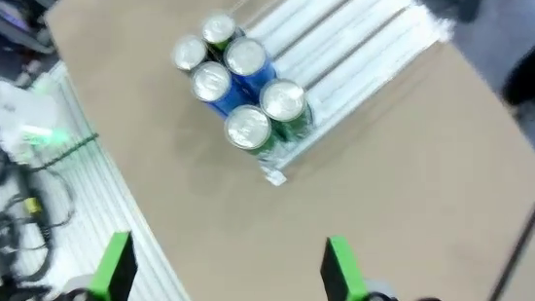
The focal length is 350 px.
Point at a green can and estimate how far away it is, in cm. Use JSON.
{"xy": [285, 105], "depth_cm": 39.9}
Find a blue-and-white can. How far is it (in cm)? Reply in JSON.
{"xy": [214, 86], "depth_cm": 43.1}
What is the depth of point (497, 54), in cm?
120.4
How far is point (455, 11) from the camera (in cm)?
129.5
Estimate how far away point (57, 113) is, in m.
0.874
